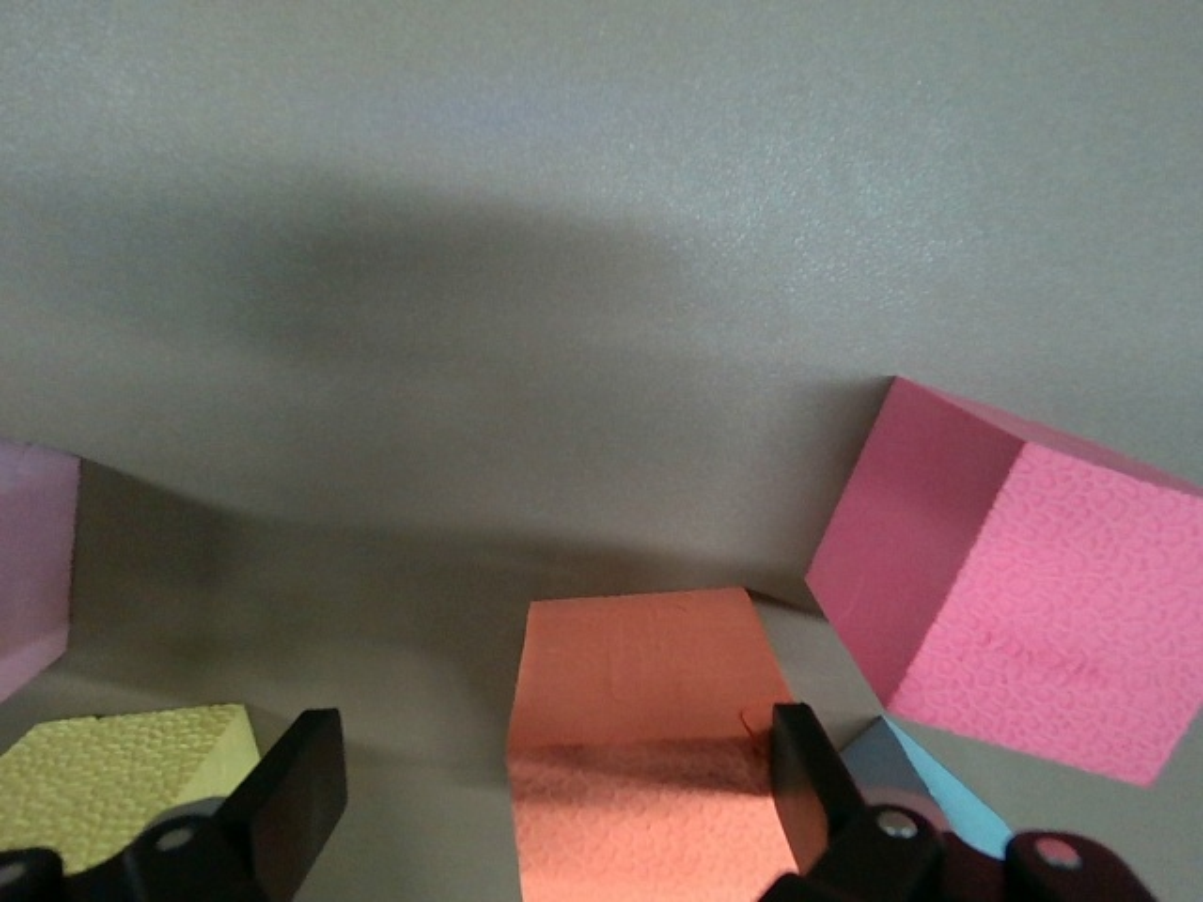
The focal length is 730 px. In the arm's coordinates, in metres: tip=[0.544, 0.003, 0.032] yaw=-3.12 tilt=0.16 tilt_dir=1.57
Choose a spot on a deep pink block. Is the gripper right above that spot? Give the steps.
Deep pink block: pixel (1004, 574)
Going straight down, the gripper lands at: (557, 718)
Error right in the picture: about 0.084 m
Error up in the picture: about 0.044 m
Picture right, in the arm's axes = (cos(yaw), sin(yaw)) = (cos(-3.12), sin(-3.12)) = (-1.000, -0.022)
Picture up, in the arm's axes = (-sin(yaw), cos(yaw)) = (0.022, -1.000)
Move = error right * picture right + error up * picture up = 0.084 * (-1.000, -0.022) + 0.044 * (0.022, -1.000) = (-0.083, -0.046) m
New position = tip + move = (0.544, 0.003) + (-0.083, -0.046) = (0.461, -0.043) m
Distance to move = sqrt((-0.083)^2 + (-0.046)^2) = 0.095 m
Lined up (within 0.02 m)? 0.095 >= 0.02, so no
